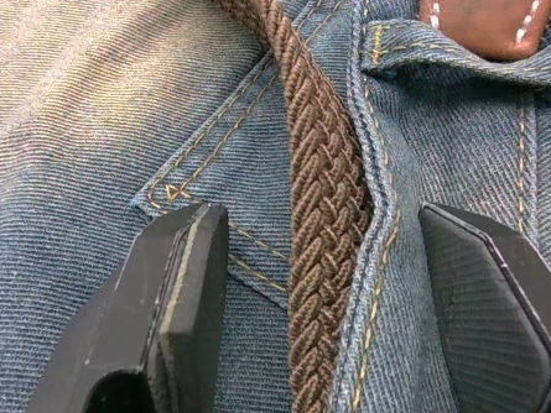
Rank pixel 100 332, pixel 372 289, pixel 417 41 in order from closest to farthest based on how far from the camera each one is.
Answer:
pixel 100 332 → pixel 372 289 → pixel 417 41

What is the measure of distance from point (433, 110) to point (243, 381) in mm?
72

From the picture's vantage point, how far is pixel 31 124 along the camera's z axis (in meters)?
0.117

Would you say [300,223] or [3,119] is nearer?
[300,223]

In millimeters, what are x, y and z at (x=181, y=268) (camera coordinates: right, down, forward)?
(-13, 9, 68)

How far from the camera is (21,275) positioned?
0.320 ft

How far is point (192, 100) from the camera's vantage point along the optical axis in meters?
0.118

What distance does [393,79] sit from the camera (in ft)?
0.367

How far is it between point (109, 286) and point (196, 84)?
67 mm

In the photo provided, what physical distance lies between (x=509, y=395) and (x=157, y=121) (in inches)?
3.54

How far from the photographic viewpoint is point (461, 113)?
11.0 cm

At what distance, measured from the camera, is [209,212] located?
81 millimetres

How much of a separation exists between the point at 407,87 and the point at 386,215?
45mm

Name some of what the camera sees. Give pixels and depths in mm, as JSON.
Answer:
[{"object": "braided belt", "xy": [322, 182], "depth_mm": 86}]

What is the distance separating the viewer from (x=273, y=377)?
0.091 metres

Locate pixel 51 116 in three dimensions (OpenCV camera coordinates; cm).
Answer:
(-5.3, -2.1, 11.7)

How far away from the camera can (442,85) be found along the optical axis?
4.39 inches

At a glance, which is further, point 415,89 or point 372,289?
point 415,89
